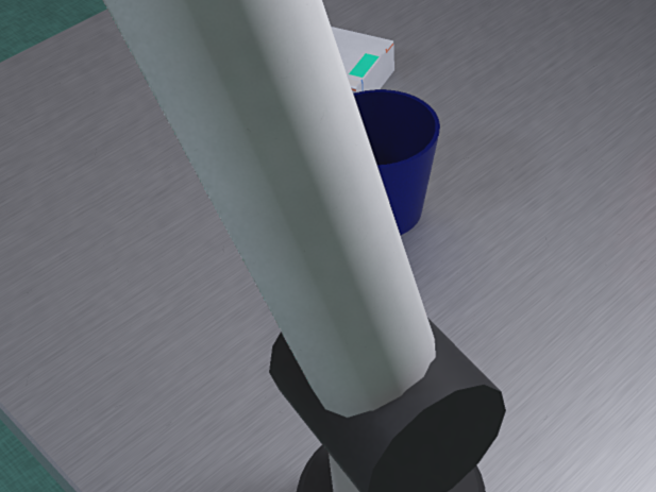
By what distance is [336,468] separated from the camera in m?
0.502

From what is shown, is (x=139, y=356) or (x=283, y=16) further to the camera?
(x=139, y=356)

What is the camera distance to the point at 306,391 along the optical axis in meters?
0.467

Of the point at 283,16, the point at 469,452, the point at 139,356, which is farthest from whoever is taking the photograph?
the point at 139,356

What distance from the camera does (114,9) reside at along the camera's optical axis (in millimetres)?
284

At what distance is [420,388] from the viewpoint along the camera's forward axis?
1.431 ft

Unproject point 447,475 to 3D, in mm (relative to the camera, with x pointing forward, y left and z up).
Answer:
(475, -54, -105)

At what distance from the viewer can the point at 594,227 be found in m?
0.719

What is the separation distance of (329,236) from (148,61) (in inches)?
3.53

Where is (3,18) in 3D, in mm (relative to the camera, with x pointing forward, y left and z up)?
(2643, 810, 569)

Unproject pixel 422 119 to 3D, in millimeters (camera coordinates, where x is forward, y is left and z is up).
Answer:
(714, -65, 86)

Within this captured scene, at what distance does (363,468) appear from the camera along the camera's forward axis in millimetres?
441

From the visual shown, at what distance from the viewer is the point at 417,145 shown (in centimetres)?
72.8

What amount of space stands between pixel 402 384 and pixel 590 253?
31.2 centimetres

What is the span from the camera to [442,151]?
0.789 metres

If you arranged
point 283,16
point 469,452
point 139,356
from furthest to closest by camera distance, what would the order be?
point 139,356 → point 469,452 → point 283,16

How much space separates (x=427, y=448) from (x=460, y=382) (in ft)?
0.112

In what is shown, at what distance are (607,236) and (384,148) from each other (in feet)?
0.549

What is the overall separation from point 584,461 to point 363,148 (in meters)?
0.315

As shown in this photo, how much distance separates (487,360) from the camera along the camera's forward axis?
0.644 m

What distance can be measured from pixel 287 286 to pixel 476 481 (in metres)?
0.223
